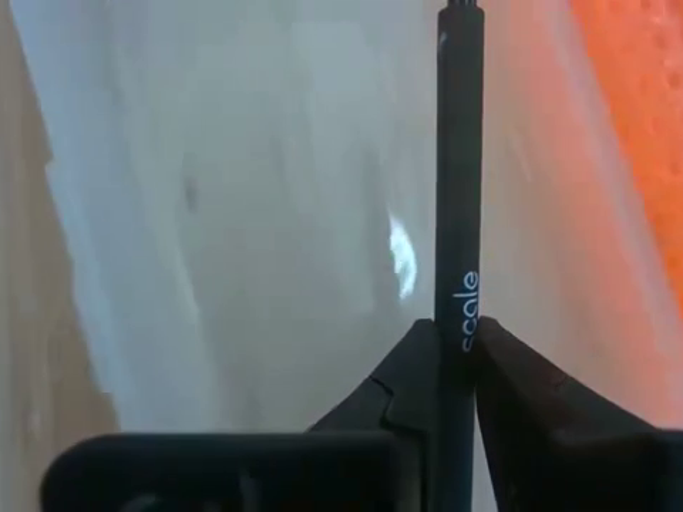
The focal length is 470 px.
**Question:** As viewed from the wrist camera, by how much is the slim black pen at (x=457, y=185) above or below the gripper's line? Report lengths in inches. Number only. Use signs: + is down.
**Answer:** -1.4

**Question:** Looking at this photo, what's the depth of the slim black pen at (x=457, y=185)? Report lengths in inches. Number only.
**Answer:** 3.8

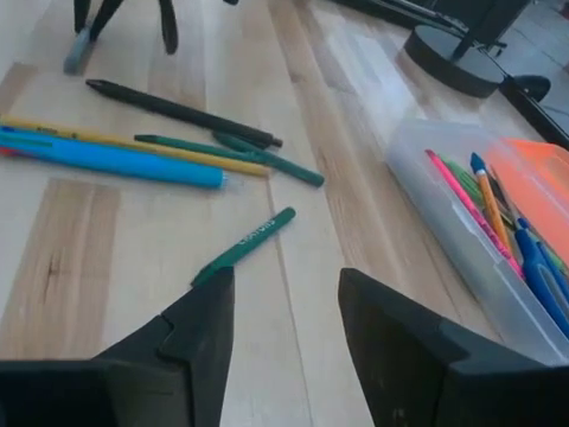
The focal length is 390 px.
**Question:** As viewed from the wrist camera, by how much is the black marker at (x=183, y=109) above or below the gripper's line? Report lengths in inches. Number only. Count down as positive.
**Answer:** -1.2

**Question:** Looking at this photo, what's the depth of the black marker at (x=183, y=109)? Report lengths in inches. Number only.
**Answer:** 11.0

